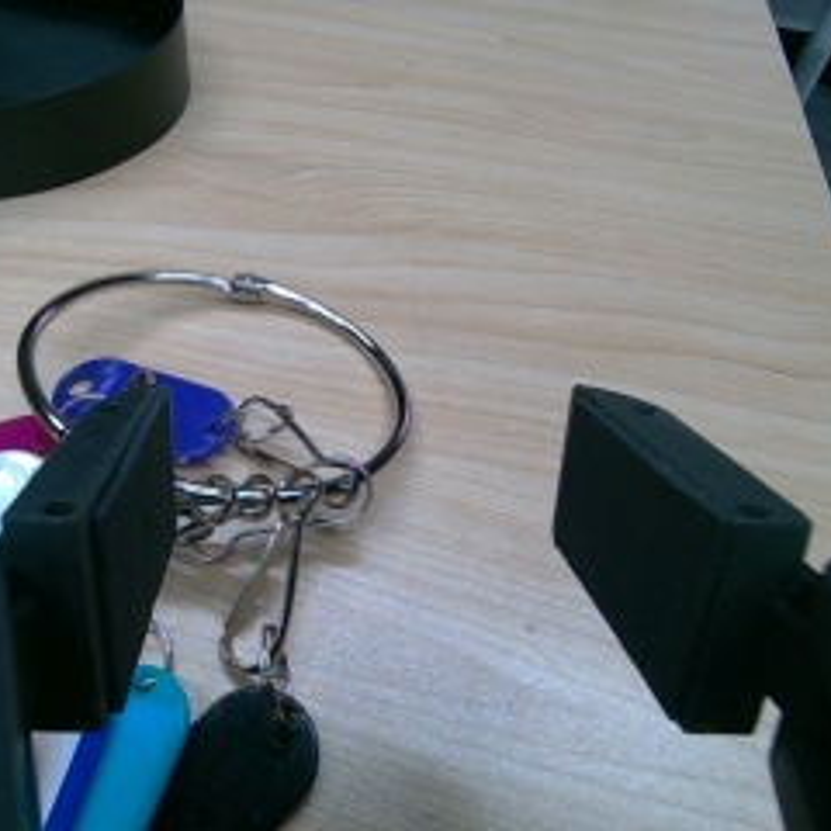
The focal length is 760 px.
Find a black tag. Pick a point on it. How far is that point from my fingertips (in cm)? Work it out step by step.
Where the fingertips would meet: pixel (366, 459), depth ~ 11.2 cm
Black tag: pixel (244, 773), depth ~ 12.2 cm
Forward = object depth - fingertip depth = 12.2 - 11.2 = 1.0 cm
Right of the fingertips ~ -1.9 cm
Down from the fingertips ~ 5.2 cm
Distance = sqrt(forward**2 + right**2 + down**2) = sqrt(1.0**2 + (-1.9)**2 + 5.2**2) = 5.6 cm
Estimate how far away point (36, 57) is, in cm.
30.3
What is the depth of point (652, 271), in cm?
22.3
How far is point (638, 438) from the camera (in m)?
0.09
